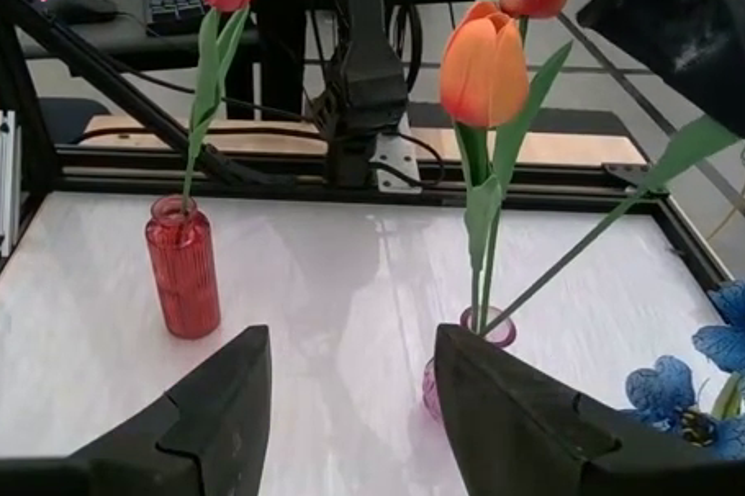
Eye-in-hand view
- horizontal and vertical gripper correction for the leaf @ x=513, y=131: right 7.7 centimeters, then up 2.8 centimeters
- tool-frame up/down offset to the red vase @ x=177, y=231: down 6.9 centimeters
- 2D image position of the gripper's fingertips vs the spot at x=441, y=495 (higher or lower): higher
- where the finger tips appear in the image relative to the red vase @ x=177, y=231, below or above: below
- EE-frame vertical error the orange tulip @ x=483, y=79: up 5.0 centimeters
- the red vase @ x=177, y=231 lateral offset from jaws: left 10.9 centimeters
